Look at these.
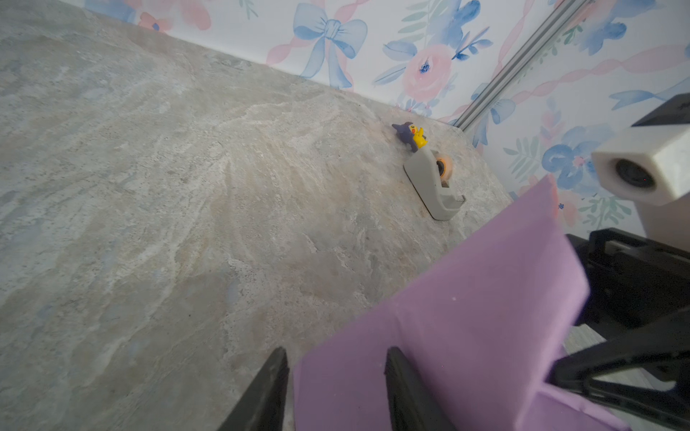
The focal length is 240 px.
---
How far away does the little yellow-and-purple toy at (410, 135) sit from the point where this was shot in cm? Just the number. 48.1
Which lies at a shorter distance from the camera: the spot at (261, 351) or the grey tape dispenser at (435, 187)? spot at (261, 351)
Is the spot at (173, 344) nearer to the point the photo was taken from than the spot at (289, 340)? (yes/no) Yes
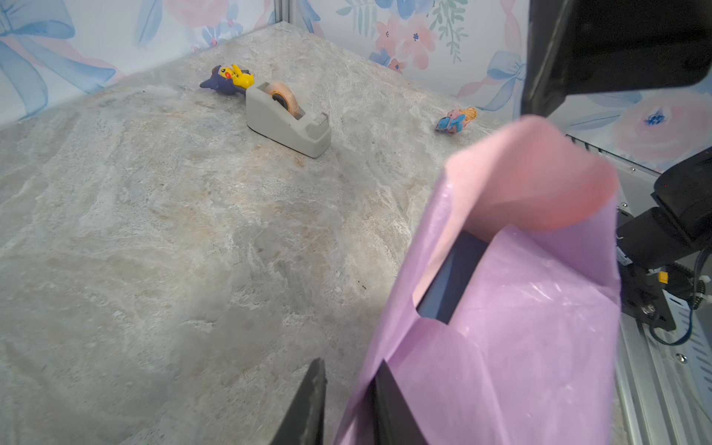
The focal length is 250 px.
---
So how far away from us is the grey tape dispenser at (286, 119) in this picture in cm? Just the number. 33.5
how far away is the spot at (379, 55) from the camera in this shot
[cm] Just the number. 62.1
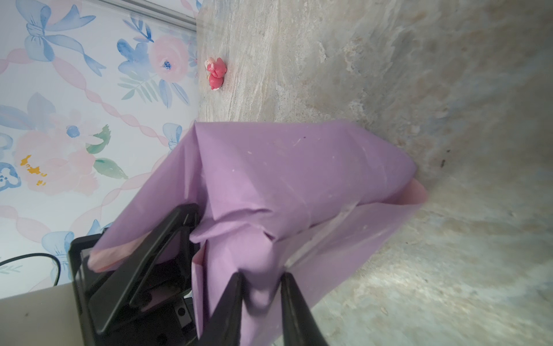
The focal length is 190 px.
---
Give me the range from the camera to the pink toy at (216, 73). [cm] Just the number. 41.5
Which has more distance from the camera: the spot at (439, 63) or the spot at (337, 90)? spot at (337, 90)
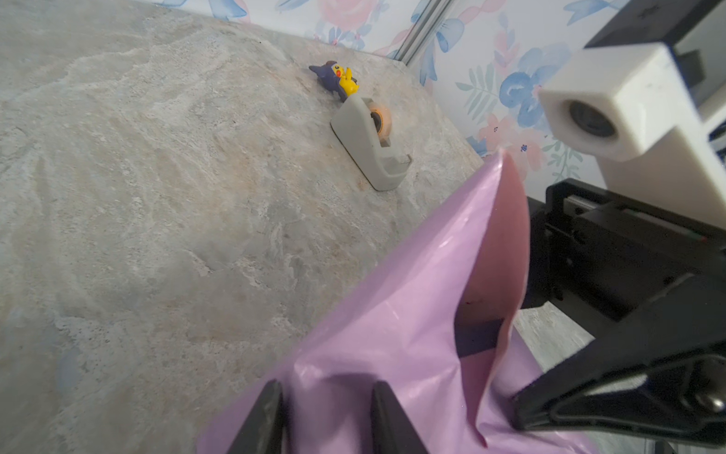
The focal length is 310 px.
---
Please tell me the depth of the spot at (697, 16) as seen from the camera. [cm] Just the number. 10.0
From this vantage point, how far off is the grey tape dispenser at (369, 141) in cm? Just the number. 38.9
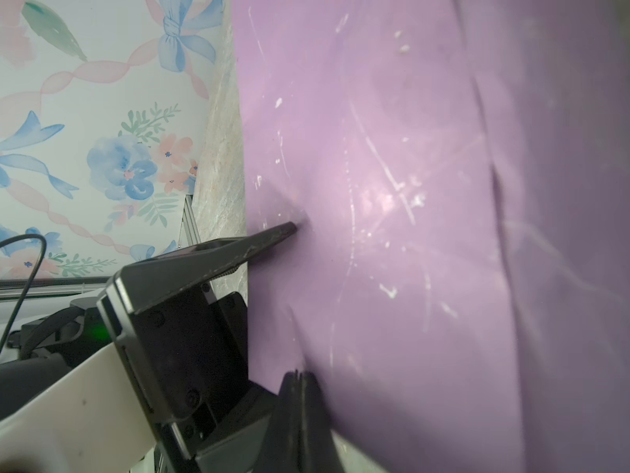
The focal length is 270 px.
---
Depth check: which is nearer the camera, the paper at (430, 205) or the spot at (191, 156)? paper at (430, 205)
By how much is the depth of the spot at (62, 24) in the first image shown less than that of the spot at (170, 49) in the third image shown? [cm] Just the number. 39.0
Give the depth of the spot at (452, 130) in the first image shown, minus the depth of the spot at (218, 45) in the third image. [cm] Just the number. 22.8
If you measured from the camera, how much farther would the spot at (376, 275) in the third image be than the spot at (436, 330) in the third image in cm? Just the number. 3.3
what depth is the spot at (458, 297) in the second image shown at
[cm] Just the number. 12.1
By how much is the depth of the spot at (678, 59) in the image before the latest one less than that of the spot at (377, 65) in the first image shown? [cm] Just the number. 42.5
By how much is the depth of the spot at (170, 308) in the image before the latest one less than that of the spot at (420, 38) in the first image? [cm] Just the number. 32.0
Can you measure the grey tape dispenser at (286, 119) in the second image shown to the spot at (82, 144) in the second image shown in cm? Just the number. 23.7
